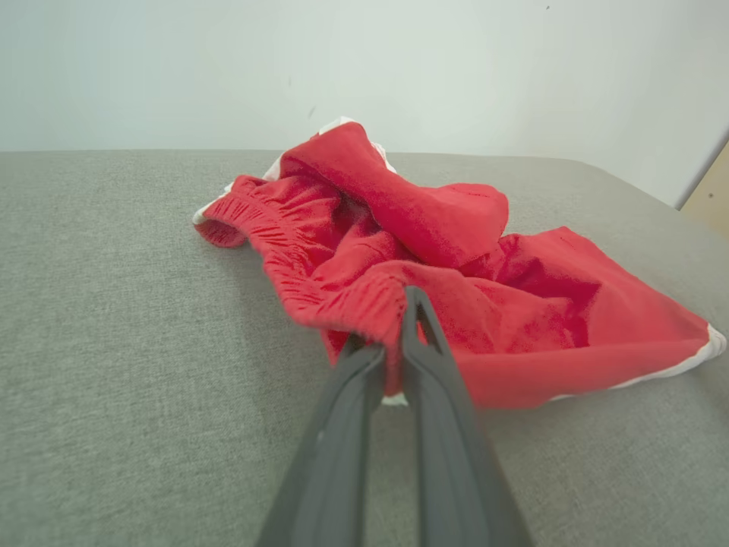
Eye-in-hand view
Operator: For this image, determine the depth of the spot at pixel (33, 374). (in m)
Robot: ~0.149 m.
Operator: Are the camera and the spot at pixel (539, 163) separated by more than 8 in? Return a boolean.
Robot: True
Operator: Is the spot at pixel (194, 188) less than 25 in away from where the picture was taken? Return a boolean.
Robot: True
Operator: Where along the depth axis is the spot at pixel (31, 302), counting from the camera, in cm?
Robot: ~17.3 cm.
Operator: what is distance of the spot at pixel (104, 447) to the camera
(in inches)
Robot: ~5.3 in.
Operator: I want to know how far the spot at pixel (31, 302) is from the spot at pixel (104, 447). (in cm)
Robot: ~8.6 cm.
